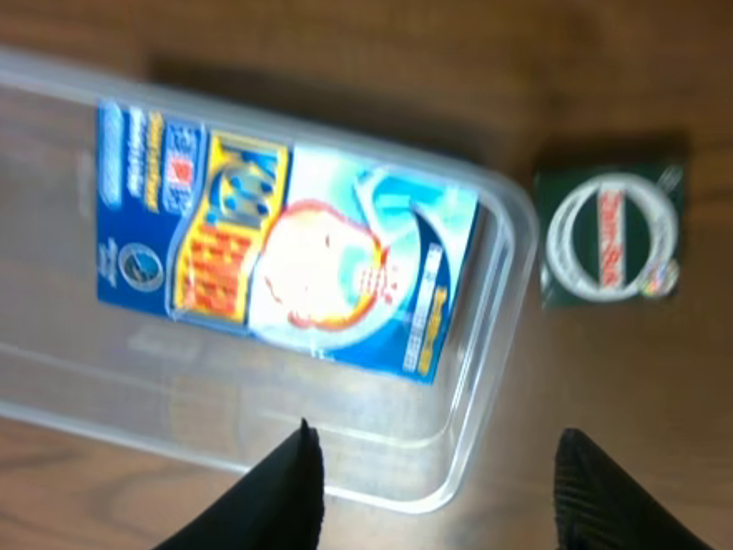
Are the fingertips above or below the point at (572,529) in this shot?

In the shot, the fingertips are above the point at (572,529).

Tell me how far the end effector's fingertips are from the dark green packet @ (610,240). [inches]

roughly 6.8 in

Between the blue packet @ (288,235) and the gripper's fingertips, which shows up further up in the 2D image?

The blue packet @ (288,235) is further up in the 2D image.

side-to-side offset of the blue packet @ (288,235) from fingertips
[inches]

Around 2.7 in left.

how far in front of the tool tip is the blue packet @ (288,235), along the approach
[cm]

Approx. 15.3 cm.

